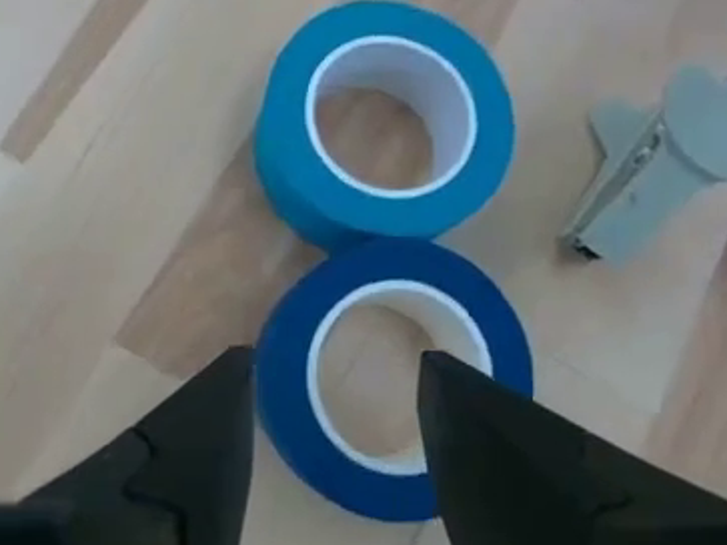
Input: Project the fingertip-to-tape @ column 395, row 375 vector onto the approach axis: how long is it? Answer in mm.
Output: 53 mm
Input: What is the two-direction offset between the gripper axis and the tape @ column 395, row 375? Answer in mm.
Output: right by 20 mm; down by 32 mm
